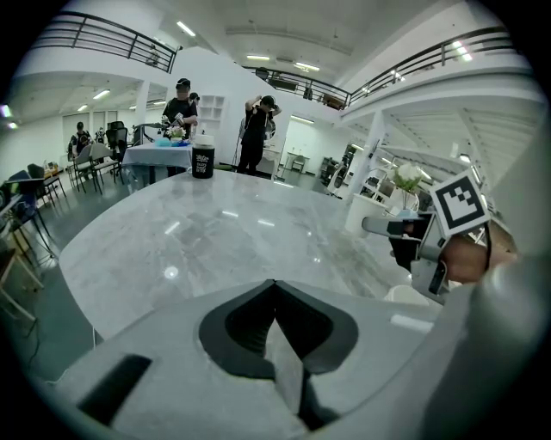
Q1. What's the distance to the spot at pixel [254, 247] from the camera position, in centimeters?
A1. 22.4 centimeters

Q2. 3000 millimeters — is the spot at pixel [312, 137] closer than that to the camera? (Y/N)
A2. N

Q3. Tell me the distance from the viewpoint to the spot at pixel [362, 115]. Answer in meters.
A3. 2.498 meters

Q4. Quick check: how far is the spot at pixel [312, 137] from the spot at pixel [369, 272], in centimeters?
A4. 555.7 centimeters

